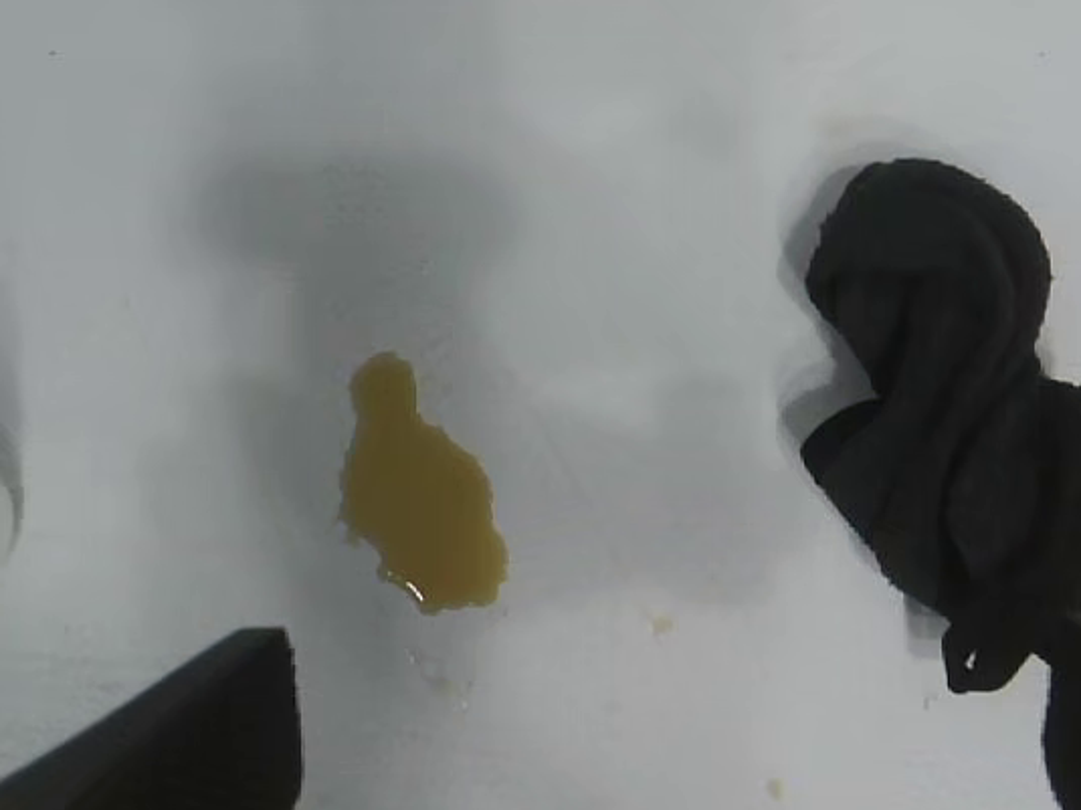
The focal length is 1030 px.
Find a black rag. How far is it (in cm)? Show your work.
Position in the image: (980, 483)
Opposite edges: (852, 182), (1044, 636)
Size in pixels = √((1044 − 852)² + (636 − 182)²) = 493 px
Actual size ≈ 11.3 cm
Distance from the camera = focal length × actual size / size in pixels = 1030 × 11.3 / 493 = 23.6 cm
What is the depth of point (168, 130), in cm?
31.6
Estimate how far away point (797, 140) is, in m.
0.274
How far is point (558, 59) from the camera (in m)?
0.290
